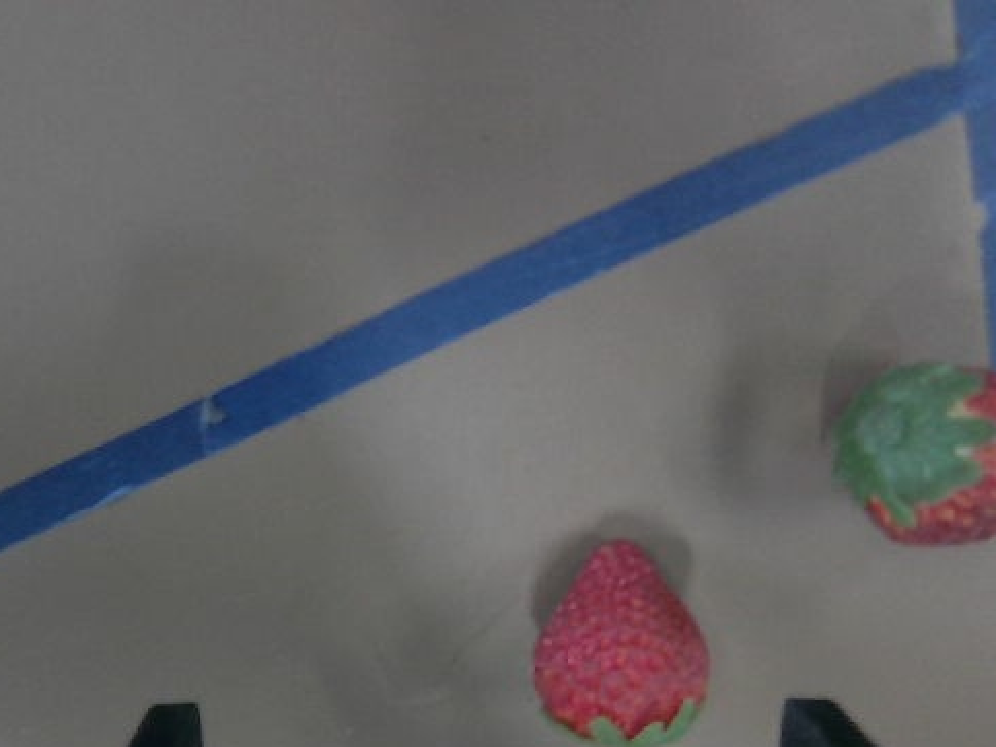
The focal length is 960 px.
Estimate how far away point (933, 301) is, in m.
0.171
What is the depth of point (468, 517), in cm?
17.6
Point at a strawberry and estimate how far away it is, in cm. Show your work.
Pixel: (620, 673)
Edge pixels: (557, 607), (701, 703)
Span in the image = √((701 - 557)² + (703 - 607)²) = 173 px
Actual span ≈ 3.0 cm
Depth = focal length × actual span / span in the image = 960 × 3.0 / 173 = 16.6 cm
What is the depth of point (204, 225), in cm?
14.5
